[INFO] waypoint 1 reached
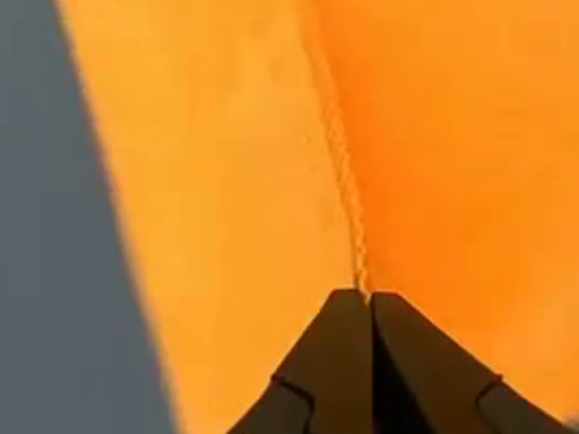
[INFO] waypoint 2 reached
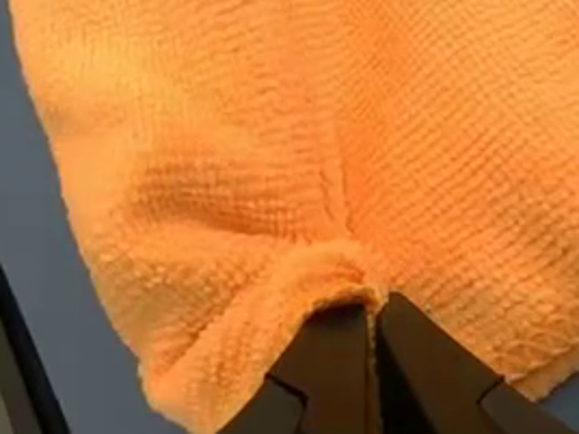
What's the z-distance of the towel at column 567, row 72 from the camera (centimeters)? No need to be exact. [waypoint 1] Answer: Depth: 18 centimetres.
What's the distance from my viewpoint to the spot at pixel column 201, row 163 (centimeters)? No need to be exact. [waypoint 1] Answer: 22 centimetres or so.
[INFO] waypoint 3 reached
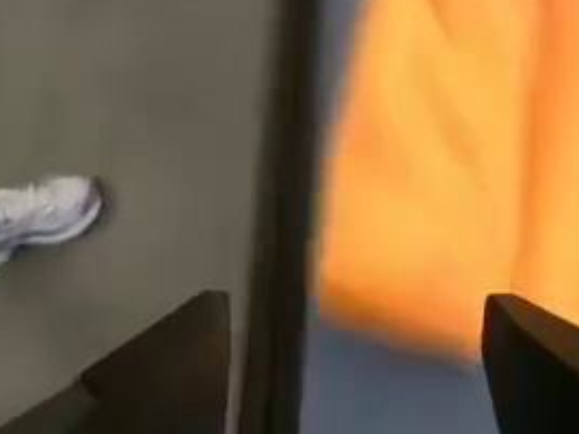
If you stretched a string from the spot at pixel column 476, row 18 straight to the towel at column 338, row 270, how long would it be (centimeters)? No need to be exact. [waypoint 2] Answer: Best guess: 5 centimetres.
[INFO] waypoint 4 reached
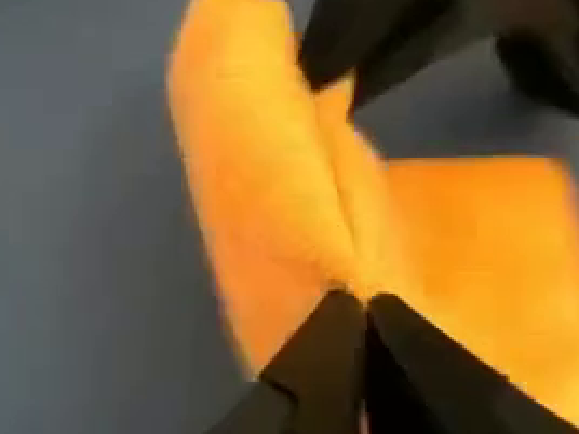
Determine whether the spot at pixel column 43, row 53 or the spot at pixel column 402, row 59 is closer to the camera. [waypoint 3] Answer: The spot at pixel column 402, row 59 is closer to the camera.
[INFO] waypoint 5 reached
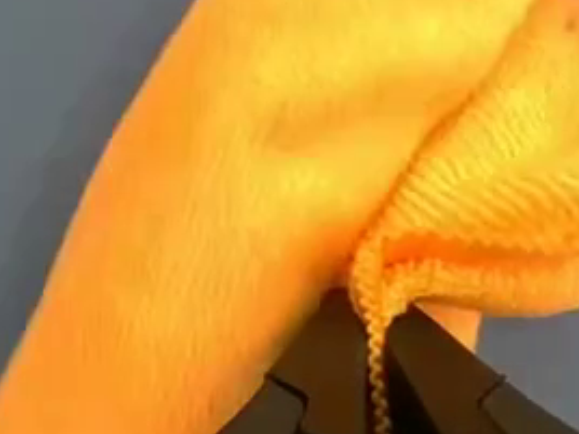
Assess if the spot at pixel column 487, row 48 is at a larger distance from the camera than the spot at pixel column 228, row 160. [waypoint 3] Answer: nope
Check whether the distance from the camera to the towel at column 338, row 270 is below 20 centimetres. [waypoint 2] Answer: yep
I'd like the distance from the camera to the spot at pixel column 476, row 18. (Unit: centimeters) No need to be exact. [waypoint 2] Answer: 12 centimetres or so.
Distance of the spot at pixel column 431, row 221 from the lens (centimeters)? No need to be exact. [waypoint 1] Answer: Its depth is about 19 centimetres.
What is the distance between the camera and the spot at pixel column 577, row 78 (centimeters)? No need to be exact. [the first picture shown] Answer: Maybe 18 centimetres.
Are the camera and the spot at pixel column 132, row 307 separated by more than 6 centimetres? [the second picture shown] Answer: yep
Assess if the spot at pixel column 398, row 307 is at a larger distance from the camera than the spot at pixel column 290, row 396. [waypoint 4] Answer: yep
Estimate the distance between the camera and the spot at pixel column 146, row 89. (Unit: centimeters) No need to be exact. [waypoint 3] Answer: Roughly 118 centimetres.
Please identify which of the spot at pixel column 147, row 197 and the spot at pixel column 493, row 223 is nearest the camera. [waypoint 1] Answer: The closer one is the spot at pixel column 493, row 223.
